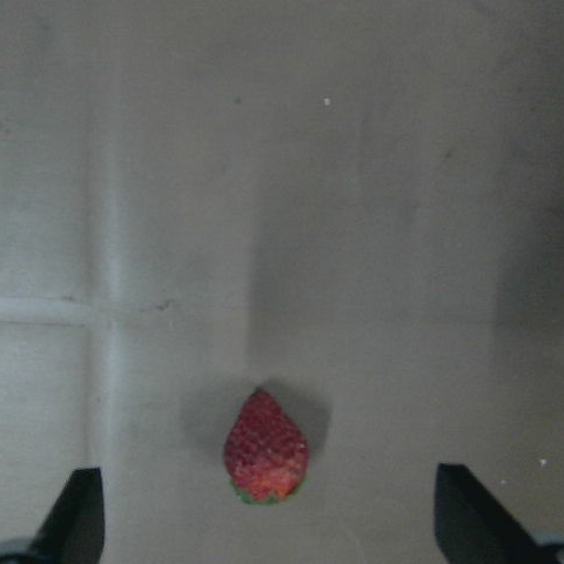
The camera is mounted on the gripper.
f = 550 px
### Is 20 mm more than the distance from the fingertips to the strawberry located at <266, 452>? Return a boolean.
False

